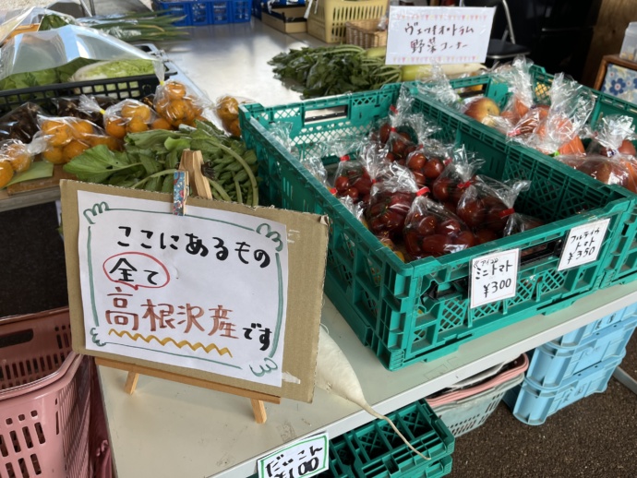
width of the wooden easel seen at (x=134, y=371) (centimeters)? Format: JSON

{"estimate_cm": 23.3}

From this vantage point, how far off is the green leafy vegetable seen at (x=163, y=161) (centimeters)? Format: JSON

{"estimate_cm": 124.1}

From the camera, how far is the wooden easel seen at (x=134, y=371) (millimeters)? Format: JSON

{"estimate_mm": 952}

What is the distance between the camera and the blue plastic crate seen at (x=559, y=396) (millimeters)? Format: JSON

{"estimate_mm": 1541}

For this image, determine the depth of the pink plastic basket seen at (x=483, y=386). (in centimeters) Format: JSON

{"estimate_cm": 138.5}

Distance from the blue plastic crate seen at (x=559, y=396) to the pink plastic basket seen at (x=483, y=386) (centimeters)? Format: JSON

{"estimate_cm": 26.0}

